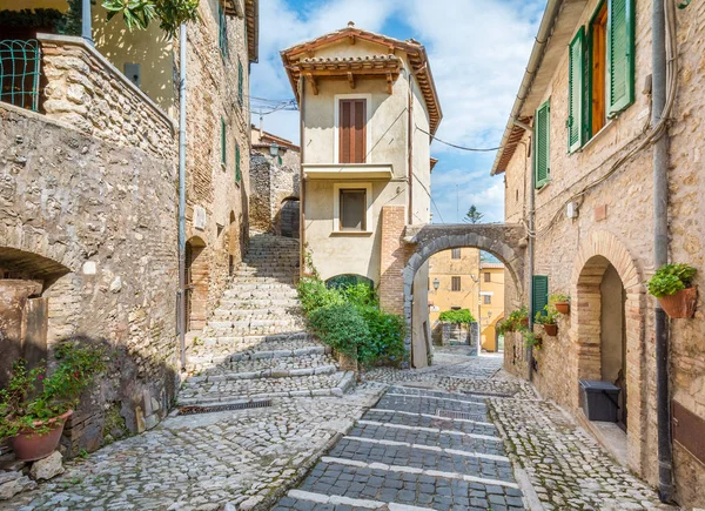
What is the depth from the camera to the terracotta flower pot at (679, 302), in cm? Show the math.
Opposite edges: (658, 302), (696, 302)
Real size across the line of sight ≈ 32.2 cm
Apparent size = 696 − 658 = 38 px
Focal length ≈ 400 px
Depth = focal length × real size / apparent size = 400 × 32.2 / 38 = 338.9 cm
